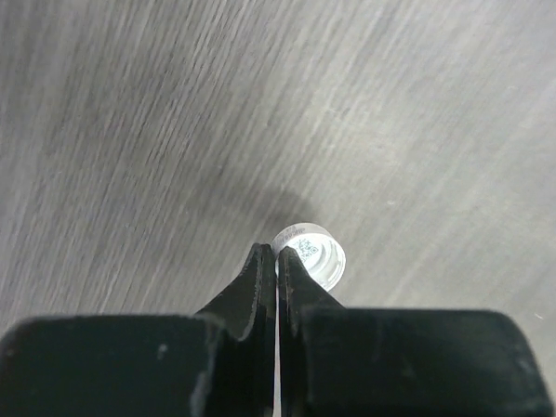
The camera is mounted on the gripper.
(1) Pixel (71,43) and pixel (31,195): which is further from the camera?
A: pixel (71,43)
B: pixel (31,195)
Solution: B
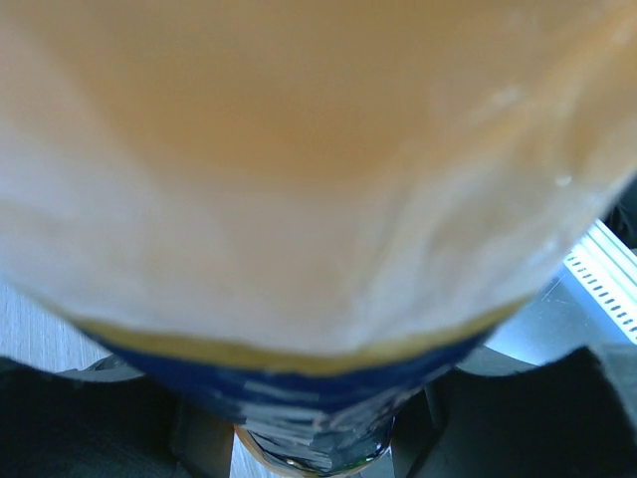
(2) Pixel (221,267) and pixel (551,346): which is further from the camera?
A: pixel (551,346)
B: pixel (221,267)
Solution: A
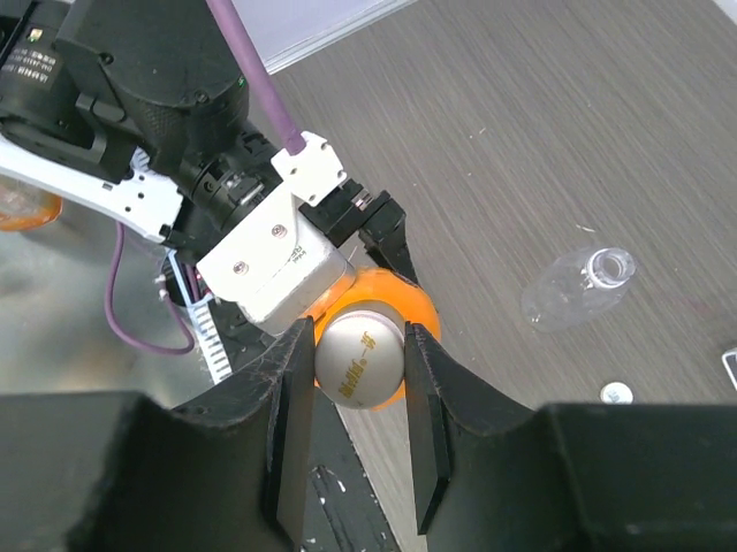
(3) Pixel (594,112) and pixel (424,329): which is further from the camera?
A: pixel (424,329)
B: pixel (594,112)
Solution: B
